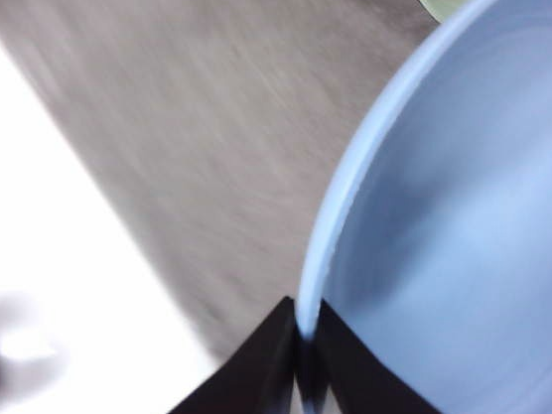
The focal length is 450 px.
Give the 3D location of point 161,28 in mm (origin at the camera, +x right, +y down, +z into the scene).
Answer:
(-88, -137, 350)

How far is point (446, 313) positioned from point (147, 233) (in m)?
0.230

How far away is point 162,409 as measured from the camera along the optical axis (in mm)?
308

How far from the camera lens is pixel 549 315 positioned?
0.542 feet

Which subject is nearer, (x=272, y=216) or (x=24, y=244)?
(x=272, y=216)

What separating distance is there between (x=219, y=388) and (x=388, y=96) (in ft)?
0.214

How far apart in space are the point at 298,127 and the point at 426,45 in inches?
9.02

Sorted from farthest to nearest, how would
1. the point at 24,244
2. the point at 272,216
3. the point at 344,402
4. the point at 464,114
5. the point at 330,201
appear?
the point at 24,244 → the point at 272,216 → the point at 464,114 → the point at 330,201 → the point at 344,402

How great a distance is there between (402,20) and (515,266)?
8.97 inches

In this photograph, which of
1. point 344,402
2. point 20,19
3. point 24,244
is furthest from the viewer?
point 20,19

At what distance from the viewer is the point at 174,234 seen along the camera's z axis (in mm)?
323

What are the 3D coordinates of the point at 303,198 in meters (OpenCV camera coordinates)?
(0.019, -0.006, 0.313)

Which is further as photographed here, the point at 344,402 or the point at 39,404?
the point at 39,404

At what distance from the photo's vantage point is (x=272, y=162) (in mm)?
319

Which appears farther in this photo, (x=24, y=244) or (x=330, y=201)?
(x=24, y=244)

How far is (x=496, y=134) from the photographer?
139 mm

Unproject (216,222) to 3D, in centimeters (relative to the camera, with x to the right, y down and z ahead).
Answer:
(-4.2, 1.1, 32.0)

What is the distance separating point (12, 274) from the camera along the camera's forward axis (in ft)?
1.100

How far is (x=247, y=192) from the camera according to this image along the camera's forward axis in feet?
1.046

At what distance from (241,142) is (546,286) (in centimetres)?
21.9

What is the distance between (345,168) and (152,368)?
0.874 ft

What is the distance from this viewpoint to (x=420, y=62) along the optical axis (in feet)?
0.296

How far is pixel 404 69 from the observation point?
0.094 m
